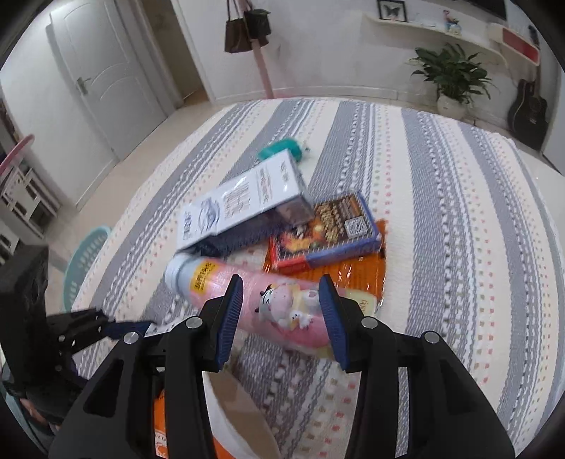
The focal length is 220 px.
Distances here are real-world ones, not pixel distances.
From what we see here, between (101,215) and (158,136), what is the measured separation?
0.94 meters

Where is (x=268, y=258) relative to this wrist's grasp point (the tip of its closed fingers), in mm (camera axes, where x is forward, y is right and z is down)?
(65, -14, -10)

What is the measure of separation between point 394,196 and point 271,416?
0.789 feet

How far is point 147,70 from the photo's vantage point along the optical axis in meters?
1.53

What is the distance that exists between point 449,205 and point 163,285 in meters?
0.33

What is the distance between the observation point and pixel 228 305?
0.09 meters

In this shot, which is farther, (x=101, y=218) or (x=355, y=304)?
(x=101, y=218)

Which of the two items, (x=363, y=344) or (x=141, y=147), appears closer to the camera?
(x=363, y=344)

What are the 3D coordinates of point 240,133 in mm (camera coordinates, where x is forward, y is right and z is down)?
(363, -77, -172)

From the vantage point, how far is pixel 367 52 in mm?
982

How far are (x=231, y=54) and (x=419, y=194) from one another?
177.1 centimetres

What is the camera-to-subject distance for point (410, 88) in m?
1.05

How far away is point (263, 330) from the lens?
129 mm

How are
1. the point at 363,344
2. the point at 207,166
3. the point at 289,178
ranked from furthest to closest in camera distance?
the point at 207,166 → the point at 289,178 → the point at 363,344

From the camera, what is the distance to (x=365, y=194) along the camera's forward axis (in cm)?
22.7

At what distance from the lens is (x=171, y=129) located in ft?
5.42

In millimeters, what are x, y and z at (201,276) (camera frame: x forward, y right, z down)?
(152, -61, 35)

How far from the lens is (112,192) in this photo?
125.0cm

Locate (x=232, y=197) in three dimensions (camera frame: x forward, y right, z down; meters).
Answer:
(0.188, -0.045, -0.028)

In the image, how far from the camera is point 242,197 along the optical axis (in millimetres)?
181

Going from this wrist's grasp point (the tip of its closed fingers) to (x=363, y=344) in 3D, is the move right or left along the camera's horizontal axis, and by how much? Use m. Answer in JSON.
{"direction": "right", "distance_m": 0.027}

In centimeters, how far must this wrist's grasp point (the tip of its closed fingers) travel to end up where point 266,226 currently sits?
6.4

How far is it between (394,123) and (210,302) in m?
0.37

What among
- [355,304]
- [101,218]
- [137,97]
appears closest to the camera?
[355,304]

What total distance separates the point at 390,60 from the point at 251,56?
1.00 metres

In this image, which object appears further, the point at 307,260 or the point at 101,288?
the point at 101,288

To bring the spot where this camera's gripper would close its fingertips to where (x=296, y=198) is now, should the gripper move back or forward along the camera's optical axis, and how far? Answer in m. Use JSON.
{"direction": "forward", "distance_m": 0.025}
